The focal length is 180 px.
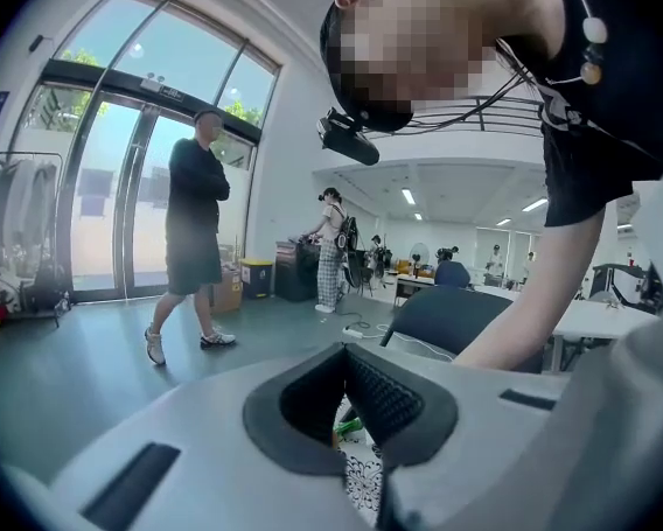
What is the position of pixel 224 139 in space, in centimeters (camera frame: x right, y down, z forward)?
(-164.2, -189.0, 208.7)

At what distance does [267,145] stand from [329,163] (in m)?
1.204

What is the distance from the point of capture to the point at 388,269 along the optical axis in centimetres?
531.4

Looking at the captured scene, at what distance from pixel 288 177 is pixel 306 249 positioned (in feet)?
4.790

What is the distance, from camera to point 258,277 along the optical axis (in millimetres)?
2352

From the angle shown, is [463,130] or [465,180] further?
[465,180]

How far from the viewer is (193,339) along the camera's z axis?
1230mm

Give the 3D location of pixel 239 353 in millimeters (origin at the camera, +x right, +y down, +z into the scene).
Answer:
(-706, 675, 1203)

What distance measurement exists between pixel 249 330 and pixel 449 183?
433.9 centimetres

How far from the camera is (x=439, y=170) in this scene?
8.956ft

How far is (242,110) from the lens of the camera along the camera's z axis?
83.25 inches

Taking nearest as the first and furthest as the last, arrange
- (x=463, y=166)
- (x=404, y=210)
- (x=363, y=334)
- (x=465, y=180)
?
(x=363, y=334), (x=463, y=166), (x=465, y=180), (x=404, y=210)

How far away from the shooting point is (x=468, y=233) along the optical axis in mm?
4526

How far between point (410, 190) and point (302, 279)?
3098 millimetres

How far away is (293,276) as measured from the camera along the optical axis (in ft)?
7.896

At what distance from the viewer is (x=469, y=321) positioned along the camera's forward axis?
37.9 centimetres

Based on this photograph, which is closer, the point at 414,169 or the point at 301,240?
the point at 301,240

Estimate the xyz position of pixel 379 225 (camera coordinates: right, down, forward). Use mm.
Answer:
(1522, -1251, 5321)

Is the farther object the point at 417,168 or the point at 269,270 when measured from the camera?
the point at 417,168

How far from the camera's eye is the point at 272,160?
2561 millimetres

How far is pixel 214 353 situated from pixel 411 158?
3.310 metres

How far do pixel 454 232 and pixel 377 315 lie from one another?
4.445 meters

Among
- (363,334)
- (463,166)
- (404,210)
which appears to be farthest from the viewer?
(404,210)
